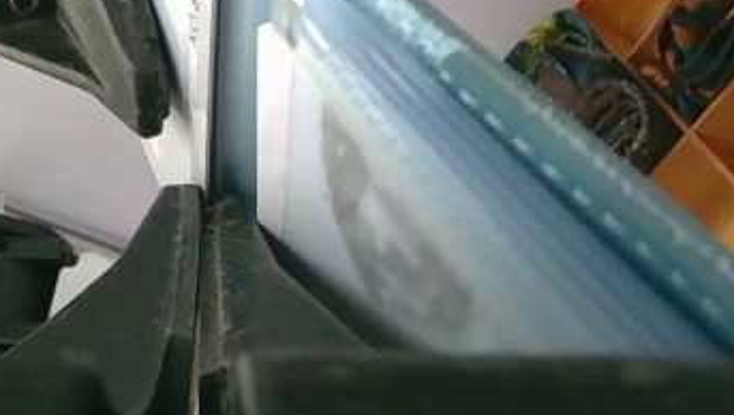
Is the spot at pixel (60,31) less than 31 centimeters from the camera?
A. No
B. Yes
B
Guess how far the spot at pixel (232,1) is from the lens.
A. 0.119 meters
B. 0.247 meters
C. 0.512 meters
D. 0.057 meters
A
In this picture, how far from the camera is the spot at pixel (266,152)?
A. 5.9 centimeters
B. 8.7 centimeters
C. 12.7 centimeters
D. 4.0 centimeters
C
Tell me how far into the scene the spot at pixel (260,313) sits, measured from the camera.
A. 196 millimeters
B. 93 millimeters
B
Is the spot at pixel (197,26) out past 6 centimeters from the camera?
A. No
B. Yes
B
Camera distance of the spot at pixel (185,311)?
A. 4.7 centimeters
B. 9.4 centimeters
B
